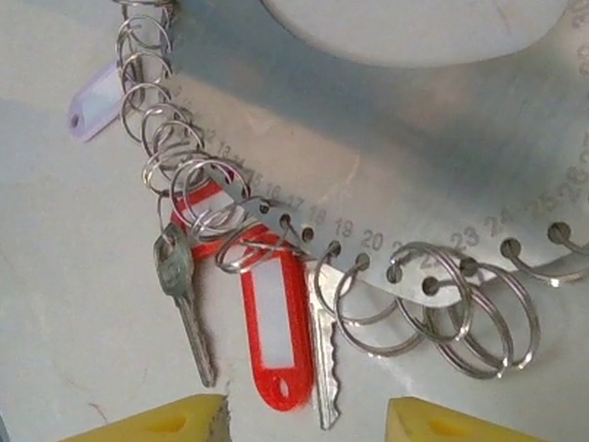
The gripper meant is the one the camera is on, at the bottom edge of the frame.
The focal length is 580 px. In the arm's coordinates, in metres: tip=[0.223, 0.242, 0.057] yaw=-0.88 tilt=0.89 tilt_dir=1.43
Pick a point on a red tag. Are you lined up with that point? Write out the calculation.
Red tag: pixel (276, 334)
Where the gripper would land if it went straight down: (438, 389)
Error right in the picture ~ -0.046 m
Error up in the picture ~ 0.010 m
Picture right, in the arm's axes = (cos(yaw), sin(yaw)) = (cos(-0.88), sin(-0.88)) = (0.637, -0.771)
Picture up, in the arm's axes = (-sin(yaw), cos(yaw)) = (0.771, 0.637)
Move = error right * picture right + error up * picture up = -0.046 * (0.637, -0.771) + 0.010 * (0.771, 0.637) = (-0.022, 0.042) m
New position = tip + move = (0.223, 0.242) + (-0.022, 0.042) = (0.201, 0.284) m
Distance to move = sqrt((-0.022)**2 + 0.042**2) = 0.047 m
Lined up (within 0.02 m)? 0.047 >= 0.02, so no
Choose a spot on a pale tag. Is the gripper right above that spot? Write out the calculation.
Pale tag: pixel (100, 104)
Where the gripper would land if it went straight down: (438, 389)
Error right in the picture ~ -0.146 m
Error up in the picture ~ 0.098 m
Picture right, in the arm's axes = (cos(yaw), sin(yaw)) = (cos(-0.88), sin(-0.88)) = (0.637, -0.771)
Picture up, in the arm's axes = (-sin(yaw), cos(yaw)) = (0.771, 0.637)
Move = error right * picture right + error up * picture up = -0.146 * (0.637, -0.771) + 0.098 * (0.771, 0.637) = (-0.017, 0.175) m
New position = tip + move = (0.223, 0.242) + (-0.017, 0.175) = (0.206, 0.417) m
Distance to move = sqrt((-0.017)**2 + 0.175**2) = 0.176 m
Lined up (within 0.02 m)? 0.176 >= 0.02, so no
